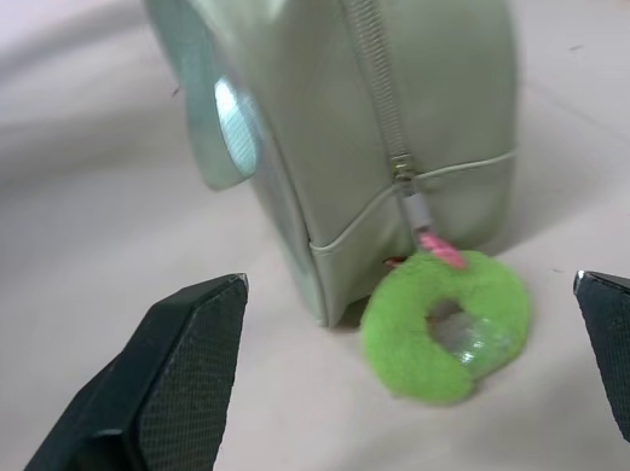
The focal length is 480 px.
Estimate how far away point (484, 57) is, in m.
0.168
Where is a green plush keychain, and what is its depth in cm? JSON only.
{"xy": [414, 366], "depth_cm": 17.7}
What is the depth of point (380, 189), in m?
0.179
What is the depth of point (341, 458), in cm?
17.2
